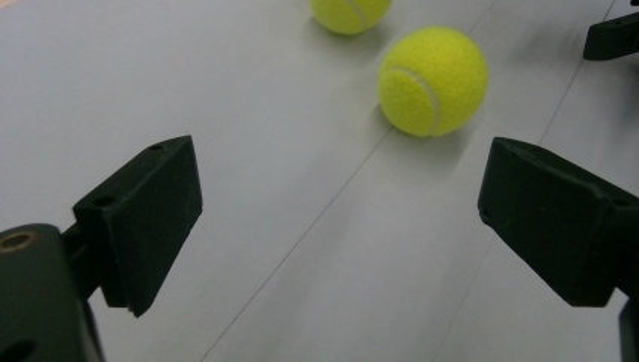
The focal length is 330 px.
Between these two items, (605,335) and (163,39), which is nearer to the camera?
(605,335)

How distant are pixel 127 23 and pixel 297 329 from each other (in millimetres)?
263

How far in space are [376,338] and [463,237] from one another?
0.08 metres

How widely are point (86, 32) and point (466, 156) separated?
0.30 meters

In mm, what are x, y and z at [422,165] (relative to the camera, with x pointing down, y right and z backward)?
(-11, 69, -219)

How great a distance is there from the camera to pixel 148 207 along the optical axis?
0.07 m

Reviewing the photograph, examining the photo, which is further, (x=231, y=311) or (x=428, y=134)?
(x=428, y=134)

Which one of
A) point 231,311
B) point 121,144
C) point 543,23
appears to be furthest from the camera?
point 543,23

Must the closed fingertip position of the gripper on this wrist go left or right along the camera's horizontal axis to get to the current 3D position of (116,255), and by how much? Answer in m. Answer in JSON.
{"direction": "left", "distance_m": 0.045}

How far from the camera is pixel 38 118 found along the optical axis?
20.9cm

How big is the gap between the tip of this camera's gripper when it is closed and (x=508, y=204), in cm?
5.1

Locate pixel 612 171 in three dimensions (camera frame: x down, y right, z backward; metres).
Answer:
(-0.007, 0.210, -0.232)

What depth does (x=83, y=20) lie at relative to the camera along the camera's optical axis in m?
0.26

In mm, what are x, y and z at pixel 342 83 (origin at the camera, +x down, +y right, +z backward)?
(-74, 18, -247)

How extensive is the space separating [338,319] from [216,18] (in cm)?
24.8

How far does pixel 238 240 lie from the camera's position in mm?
183

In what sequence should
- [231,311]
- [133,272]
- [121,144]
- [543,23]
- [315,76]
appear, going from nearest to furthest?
1. [133,272]
2. [231,311]
3. [121,144]
4. [315,76]
5. [543,23]

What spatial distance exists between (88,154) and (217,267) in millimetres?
110

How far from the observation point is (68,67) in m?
0.23

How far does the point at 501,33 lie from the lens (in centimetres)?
29.5

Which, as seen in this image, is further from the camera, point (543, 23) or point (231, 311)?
point (543, 23)

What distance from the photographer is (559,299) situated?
0.18 meters

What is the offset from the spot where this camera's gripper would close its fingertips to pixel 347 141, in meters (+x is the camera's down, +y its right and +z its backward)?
(-0.023, 0.014, -0.115)

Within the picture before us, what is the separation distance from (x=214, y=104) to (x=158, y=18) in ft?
0.34

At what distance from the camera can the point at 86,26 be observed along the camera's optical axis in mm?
254

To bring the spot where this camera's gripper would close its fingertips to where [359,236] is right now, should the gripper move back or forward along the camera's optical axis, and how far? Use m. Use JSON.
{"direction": "forward", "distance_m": 0.083}

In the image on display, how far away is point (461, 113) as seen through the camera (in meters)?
0.19
